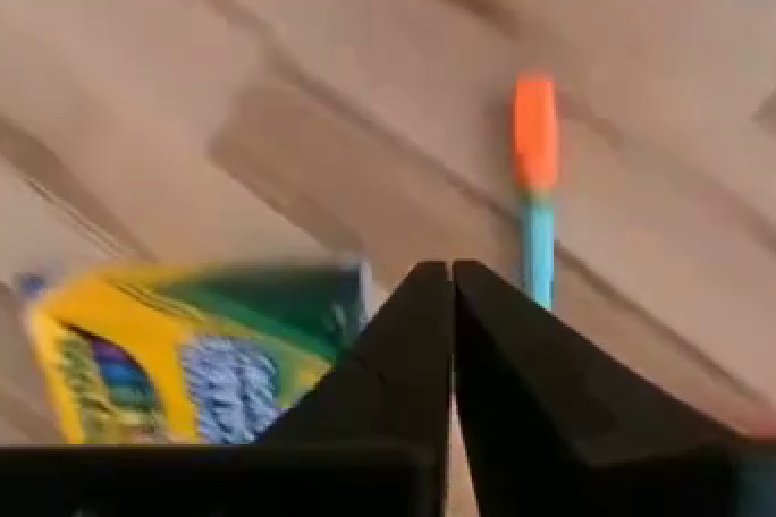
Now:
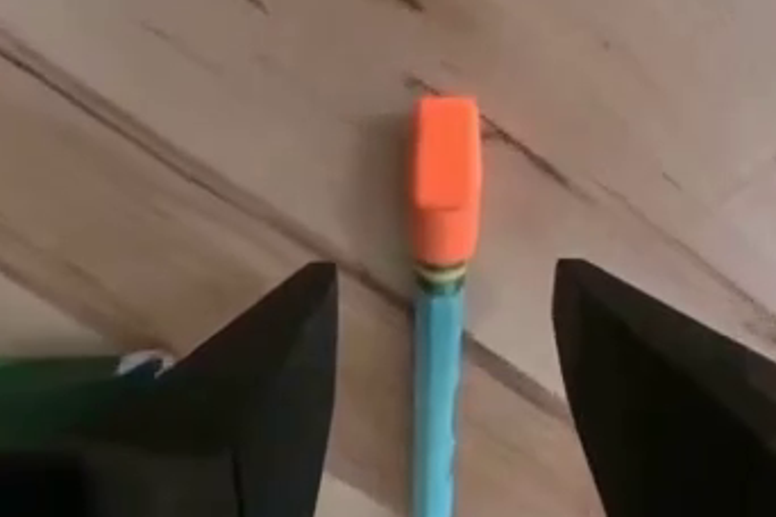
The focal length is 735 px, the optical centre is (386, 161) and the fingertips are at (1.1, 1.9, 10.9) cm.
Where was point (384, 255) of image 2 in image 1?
[501, 187]
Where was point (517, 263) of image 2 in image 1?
[592, 193]
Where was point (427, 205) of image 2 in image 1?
[523, 152]
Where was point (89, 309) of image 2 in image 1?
[321, 229]
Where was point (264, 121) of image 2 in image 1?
[426, 104]
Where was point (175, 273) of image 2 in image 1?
[372, 203]
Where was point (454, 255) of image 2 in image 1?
[543, 185]
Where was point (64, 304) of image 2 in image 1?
[306, 226]
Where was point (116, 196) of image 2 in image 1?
[340, 153]
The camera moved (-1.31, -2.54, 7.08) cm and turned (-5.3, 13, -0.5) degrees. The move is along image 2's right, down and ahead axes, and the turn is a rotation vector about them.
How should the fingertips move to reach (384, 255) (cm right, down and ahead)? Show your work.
In image 1: (501, 187)
Lens distortion: small
Without the rotation = (501, 187) rotated by (5.3, -13, 0.5) degrees = (333, 119)
Disparity in y = 119 - 255 = -136 px
Pixels from centre = 119 - 161 = -42 px
Depth = (focal length * move down - pixels from centre * move ahead) / disparity = (735 * (-2.54) - (-42) * 7.08) / (-136) = (-1866.9 - (-297.36)) / (-136) = -1569.54 / (-136) = 11.5 cm
Right of the camera = (x - centre x) * depth / focal length = (384 - 386) * 11.5 / 735 = 0.0 cm
Down from the camera = (y - centre y) * depth / focal length = (255 - 161) * 11.5 / 735 = 1.5 cm
Offset = (right, down, depth) - fingertips = (0.0, 1.5, 11.5) - (1.1, 1.9, 10.9) = (-1.1, -0.4, 0.6) cm
Is that point where the fingertips would close? maybe
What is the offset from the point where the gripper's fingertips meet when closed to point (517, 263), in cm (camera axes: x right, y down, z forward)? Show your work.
In image 1: (592, 193)
Lens distortion: small
Without the rotation = (592, 193) rotated by (5.3, -13, 0.5) degrees = (420, 126)
Disparity in y = 126 - 263 = -137 px
Pixels from centre = 126 - 161 = -35 px
Depth = (focal length * move down - pixels from centre * move ahead) / disparity = (735 * (-2.54) - (-35) * 7.08) / (-137) = (-1866.9 - (-247.8)) / (-137) = -1619.1 / (-137) = 11.8 cm
Right of the camera = (x - centre x) * depth / focal length = (517 - 386) * 11.8 / 735 = 2.1 cm
Down from the camera = (y - centre y) * depth / focal length = (263 - 161) * 11.8 / 735 = 1.6 cm
Offset = (right, down, depth) - fingertips = (2.1, 1.6, 11.8) - (1.1, 1.9, 10.9) = (1.0, -0.3, 0.9) cm
Is that point where the fingertips would close? maybe
